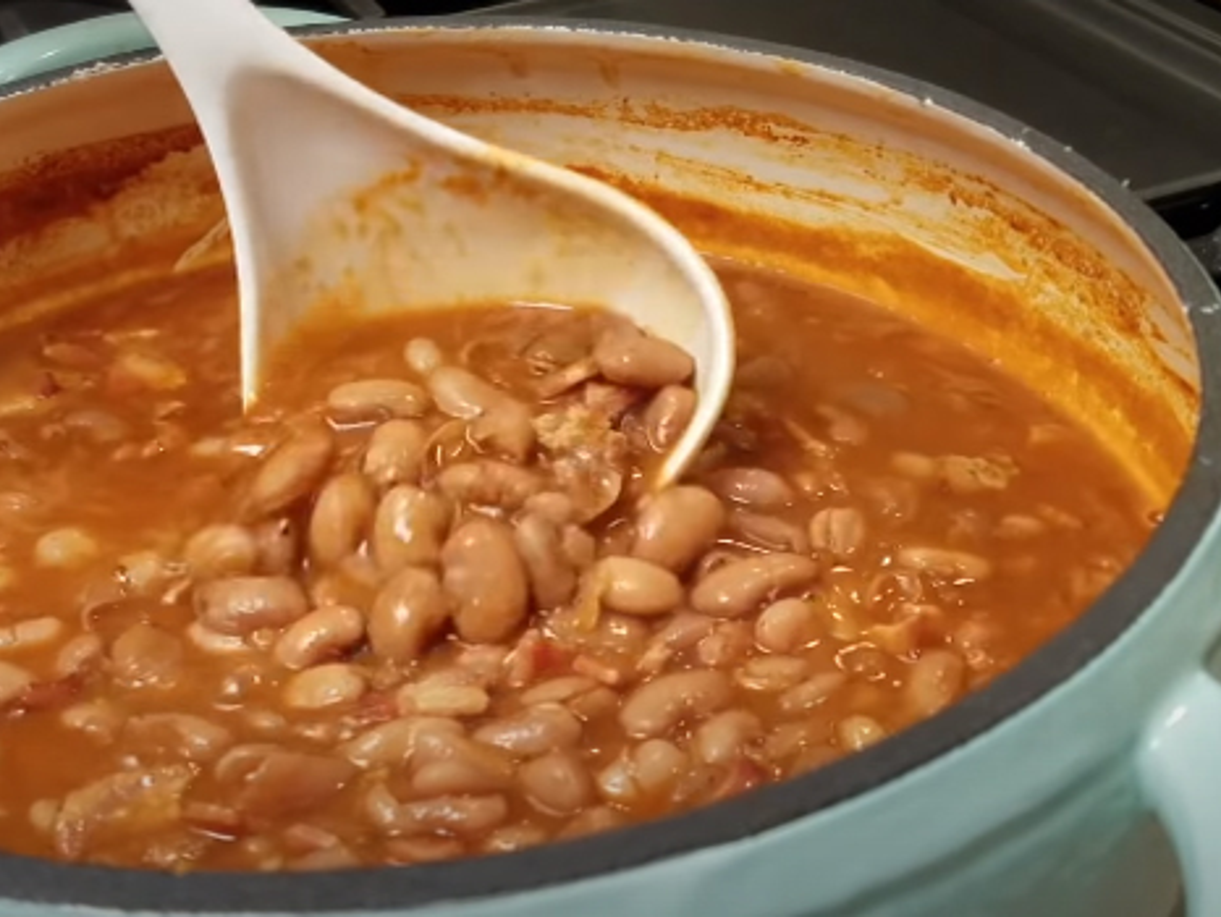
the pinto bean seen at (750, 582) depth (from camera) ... 406 mm
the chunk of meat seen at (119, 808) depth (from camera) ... 371 mm
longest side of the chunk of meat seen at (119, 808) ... 19 mm
